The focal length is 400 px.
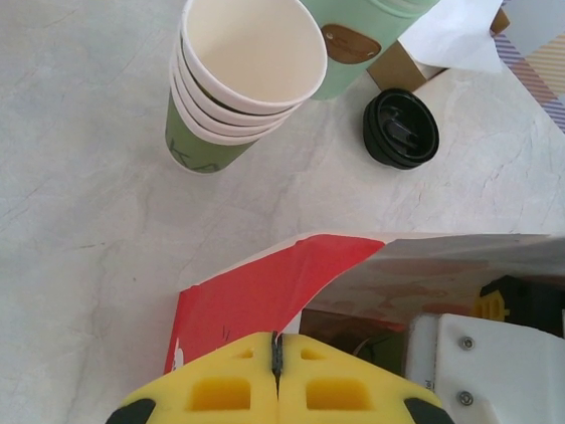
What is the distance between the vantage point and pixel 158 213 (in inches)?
13.03

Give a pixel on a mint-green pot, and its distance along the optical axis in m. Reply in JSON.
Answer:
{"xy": [356, 26], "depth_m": 0.328}

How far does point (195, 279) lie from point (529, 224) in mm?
446

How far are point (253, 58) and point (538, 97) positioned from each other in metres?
0.611

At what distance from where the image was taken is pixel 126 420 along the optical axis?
0.192ft

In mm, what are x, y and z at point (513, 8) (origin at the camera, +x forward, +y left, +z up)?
(606, -357, 315)

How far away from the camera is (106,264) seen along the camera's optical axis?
0.305 metres

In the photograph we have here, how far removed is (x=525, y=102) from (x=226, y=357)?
2.182 feet

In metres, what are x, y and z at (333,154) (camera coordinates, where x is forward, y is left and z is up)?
(0.420, -0.054, 0.061)

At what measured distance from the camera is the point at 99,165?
0.321m

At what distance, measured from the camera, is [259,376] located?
7.1cm

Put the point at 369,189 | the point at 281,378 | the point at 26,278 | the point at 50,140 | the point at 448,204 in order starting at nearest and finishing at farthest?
the point at 281,378, the point at 26,278, the point at 50,140, the point at 369,189, the point at 448,204

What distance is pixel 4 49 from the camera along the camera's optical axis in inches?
12.28

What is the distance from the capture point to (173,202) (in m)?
0.339

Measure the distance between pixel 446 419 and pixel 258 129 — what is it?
0.211 m

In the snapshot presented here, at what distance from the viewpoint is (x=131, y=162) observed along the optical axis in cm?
33.2

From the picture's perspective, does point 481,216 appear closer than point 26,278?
No

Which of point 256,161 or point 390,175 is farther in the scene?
point 390,175
